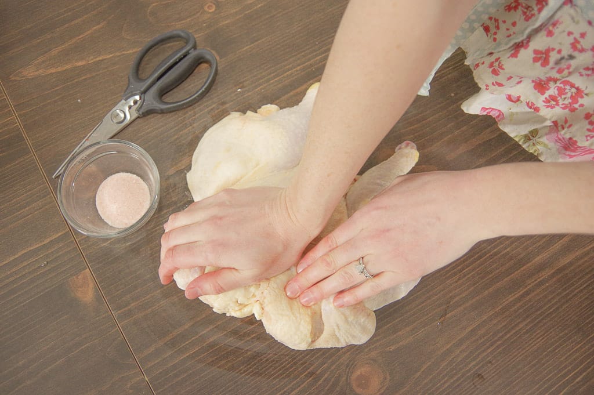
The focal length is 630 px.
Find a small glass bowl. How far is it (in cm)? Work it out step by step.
Location: (93, 176)
Opposite edges: (66, 218), (144, 150)
Size in pixels = sqrt((144 - 66)**2 + (218 - 150)**2) = 103 px
Physical size ~ 10.3 cm
Distance = focal length * physical size / size in pixels = 630 * 10.3 / 103 = 63.0 cm
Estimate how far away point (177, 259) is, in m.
0.550
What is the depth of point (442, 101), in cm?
65.7
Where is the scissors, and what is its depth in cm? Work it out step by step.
Location: (153, 89)
Opposite edges: (52, 176), (203, 48)
Size in pixels = sqrt((203 - 52)**2 + (176 - 48)**2) = 198 px
Physical size ~ 20.1 cm
Distance = focal length * physical size / size in pixels = 630 * 20.1 / 198 = 64.0 cm
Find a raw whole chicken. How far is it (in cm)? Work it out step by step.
Location: (275, 167)
Opposite edges: (252, 112), (326, 345)
Size in pixels = sqrt((326 - 252)**2 + (345 - 112)**2) = 244 px
Physical size ~ 23.4 cm
Distance = focal length * physical size / size in pixels = 630 * 23.4 / 244 = 60.4 cm
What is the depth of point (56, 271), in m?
0.604
